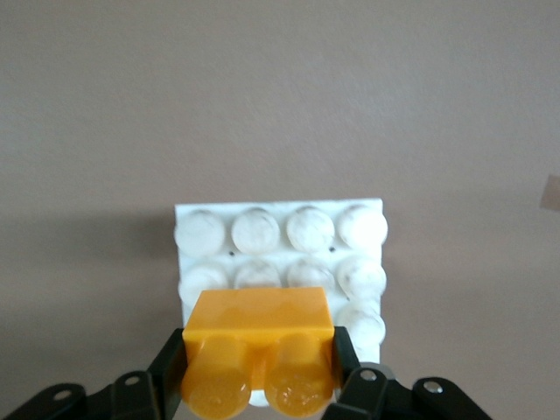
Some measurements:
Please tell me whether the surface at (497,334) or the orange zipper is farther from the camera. Not visible.
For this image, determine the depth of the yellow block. About 14.2cm.
